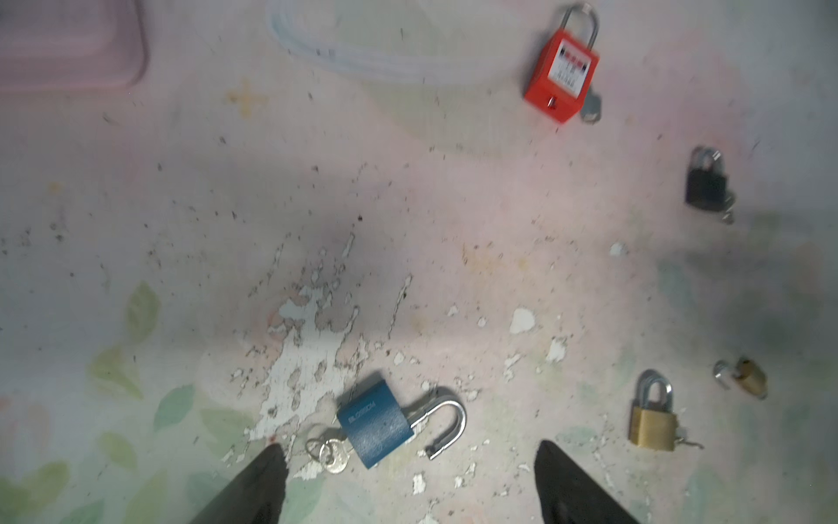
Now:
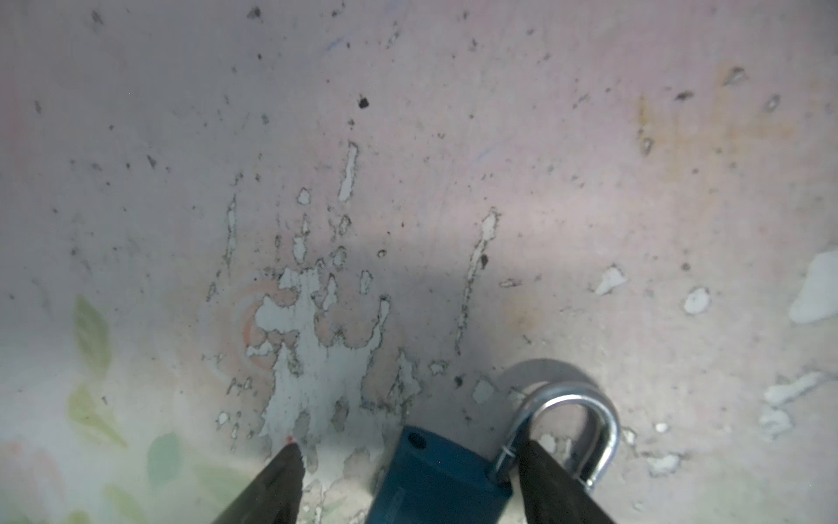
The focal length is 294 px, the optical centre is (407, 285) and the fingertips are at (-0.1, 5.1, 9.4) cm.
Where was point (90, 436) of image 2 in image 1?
[105, 389]
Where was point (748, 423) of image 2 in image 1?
[500, 375]
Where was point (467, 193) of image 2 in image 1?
[400, 265]
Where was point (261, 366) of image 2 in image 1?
[275, 339]
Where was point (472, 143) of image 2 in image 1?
[404, 245]
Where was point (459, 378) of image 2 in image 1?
[388, 351]
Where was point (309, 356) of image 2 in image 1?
[308, 334]
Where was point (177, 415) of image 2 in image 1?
[199, 370]
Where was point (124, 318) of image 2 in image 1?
[178, 300]
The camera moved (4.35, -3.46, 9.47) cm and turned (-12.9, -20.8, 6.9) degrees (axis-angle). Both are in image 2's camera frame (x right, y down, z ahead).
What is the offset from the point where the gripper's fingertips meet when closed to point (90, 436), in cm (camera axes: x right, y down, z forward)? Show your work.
Match in image 1: (105, 389)
Lens distortion: small
Without the rotation = (105, 389) rotated by (12.9, 20.8, -6.9) degrees = (285, 324)
Parallax in x = 285 − 90 = 195 px
Pixels from centre = 285 − 407 = -122 px
Depth = (focal length × move right − pixels from centre × move ahead) ÷ parallax = (294 × 4.35 − (-122) × 9.47) ÷ 195 = (1278.9 − (-1155.34)) ÷ 195 = 2434.24 ÷ 195 = 12.5 cm
Right of the camera ≈ -13.6 cm
Down from the camera ≈ 5.9 cm
Offset = (right, down, depth) − fingertips = (-13.6, 5.9, 12.5) − (-0.1, 5.1, 9.4) = (-13.5, 0.8, 3.1) cm
Would the fingertips close on that exact spot? no
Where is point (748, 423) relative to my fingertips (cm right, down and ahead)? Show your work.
Match in image 1: (500, 375)
Lens distortion: small
Without the rotation = (500, 375) rotated by (12.9, 20.8, -6.9) degrees = (641, 296)
Parallax in y = 296 − 423 = -127 px
Pixels from centre = 296 − 285 = 11 px
Depth = (focal length × move down − pixels from centre × move ahead) ÷ parallax = (294 × (-3.46) − 11 × 9.47) ÷ (-127) = (-1017.24 − 104.17) ÷ (-127) = -1121.41 ÷ (-127) = 8.8 cm
Right of the camera ≈ 10.3 cm
Down from the camera ≈ 3.8 cm
Offset = (right, down, depth) − fingertips = (10.3, 3.8, 8.8) − (-0.1, 5.1, 9.4) = (10.4, -1.3, -0.6) cm
Would the fingertips close on that exact spot? no
